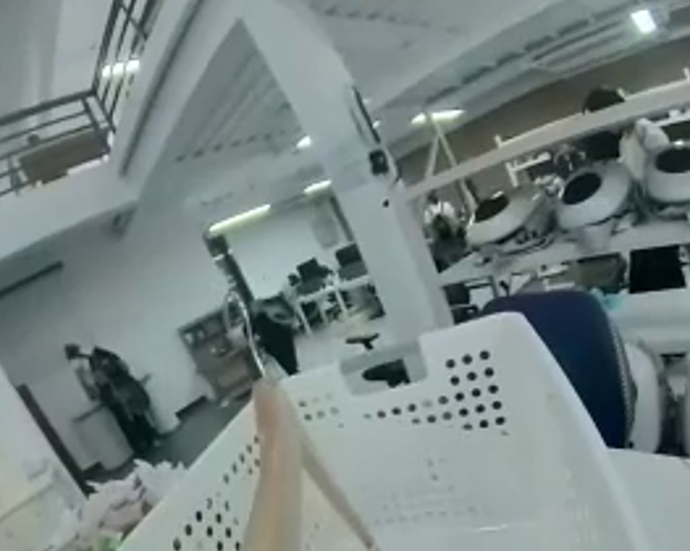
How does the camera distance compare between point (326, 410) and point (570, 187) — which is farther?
point (570, 187)

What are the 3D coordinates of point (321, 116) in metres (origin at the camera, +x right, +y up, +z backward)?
(-0.093, 0.764, -2.002)

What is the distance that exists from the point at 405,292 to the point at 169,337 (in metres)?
3.50

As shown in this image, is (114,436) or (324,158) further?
(114,436)

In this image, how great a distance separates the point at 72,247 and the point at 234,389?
2.68 meters

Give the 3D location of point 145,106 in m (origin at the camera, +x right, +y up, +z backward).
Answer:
(-1.419, 1.382, -2.900)

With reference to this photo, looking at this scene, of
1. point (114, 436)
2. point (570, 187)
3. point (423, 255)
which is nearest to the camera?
point (570, 187)

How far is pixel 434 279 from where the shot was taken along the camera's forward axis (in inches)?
81.67

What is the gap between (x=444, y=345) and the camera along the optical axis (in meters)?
0.36

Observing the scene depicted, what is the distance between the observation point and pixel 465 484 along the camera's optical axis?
0.36m

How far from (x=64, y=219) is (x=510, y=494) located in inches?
158.15

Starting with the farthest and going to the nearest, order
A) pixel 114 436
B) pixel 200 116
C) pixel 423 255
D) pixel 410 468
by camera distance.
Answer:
1. pixel 114 436
2. pixel 200 116
3. pixel 423 255
4. pixel 410 468

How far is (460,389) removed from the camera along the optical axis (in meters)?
0.36

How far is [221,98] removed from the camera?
320.6cm

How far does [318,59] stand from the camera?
1.99 m

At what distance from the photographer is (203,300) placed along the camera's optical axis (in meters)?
4.93

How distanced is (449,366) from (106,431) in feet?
14.90

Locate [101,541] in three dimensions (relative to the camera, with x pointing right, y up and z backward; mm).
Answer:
(-251, -264, -293)

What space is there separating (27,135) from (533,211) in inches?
170.98

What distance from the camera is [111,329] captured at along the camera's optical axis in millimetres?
4084

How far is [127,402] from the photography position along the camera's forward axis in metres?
3.47

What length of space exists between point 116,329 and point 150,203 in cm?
148.8

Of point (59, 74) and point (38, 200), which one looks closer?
point (38, 200)
